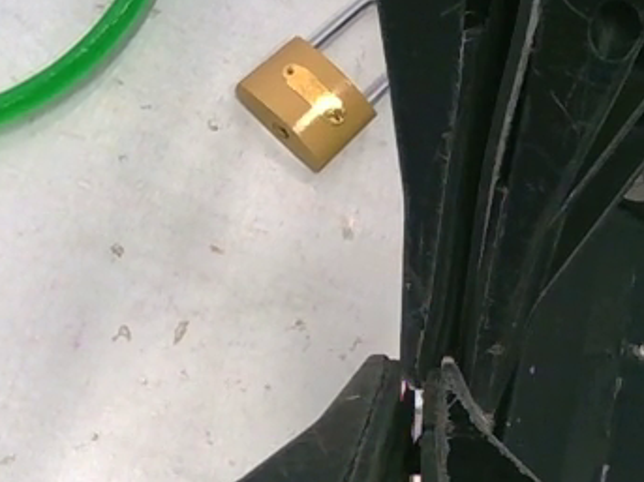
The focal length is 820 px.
The spot at pixel (x=551, y=160) — depth? Give it in cm. Roughly is fine. Number only.
14
Guess how far the spot at pixel (x=596, y=331) is from the lens. Give it in cm. Roughly is fine. Number only.
44
The spot at pixel (x=291, y=36) — depth? Give it in cm. Roughly is fine. Number only.
44
How far do you reckon the spot at pixel (x=171, y=398) is from the spot at pixel (x=291, y=36)? Give it in cm. Roughly is fine. Number only.
20
How far do you reckon the spot at pixel (x=66, y=186) is from the spot at pixel (x=596, y=331)? Give it in cm. Roughly is fine. Number only.
28
If you measured straight from the spot at pixel (x=551, y=160) to the spot at pixel (x=91, y=295) with a ruler, what would you get? Give it in cm. Roughly is fine. Number only.
27
